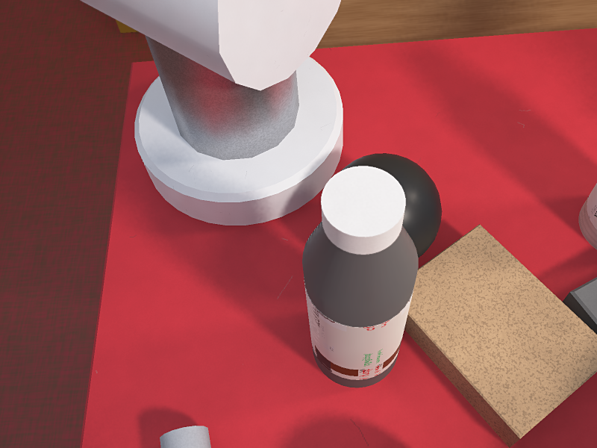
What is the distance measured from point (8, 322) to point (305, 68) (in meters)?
1.070

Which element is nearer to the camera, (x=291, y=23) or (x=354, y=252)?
(x=354, y=252)

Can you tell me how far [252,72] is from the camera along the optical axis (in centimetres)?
28.4

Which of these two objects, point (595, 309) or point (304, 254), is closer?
point (304, 254)

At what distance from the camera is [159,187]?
1.292ft

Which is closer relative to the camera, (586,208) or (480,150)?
(586,208)

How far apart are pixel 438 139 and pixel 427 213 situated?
0.108 m

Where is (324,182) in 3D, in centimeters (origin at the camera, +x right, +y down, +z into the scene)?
(1.7, -2.7, 39.8)

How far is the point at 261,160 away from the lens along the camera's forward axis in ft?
1.236

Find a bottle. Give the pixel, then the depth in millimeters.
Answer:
[359,276], 235 millimeters

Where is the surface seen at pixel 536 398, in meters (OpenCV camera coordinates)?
(0.118, 0.086, 0.306)

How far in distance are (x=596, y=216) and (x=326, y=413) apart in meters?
0.191

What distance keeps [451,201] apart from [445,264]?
0.063m

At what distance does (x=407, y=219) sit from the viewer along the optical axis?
32.3 cm

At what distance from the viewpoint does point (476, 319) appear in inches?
12.92

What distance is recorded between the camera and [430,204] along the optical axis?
33.1 cm

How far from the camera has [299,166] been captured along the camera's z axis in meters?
0.372

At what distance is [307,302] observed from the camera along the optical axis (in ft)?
0.917
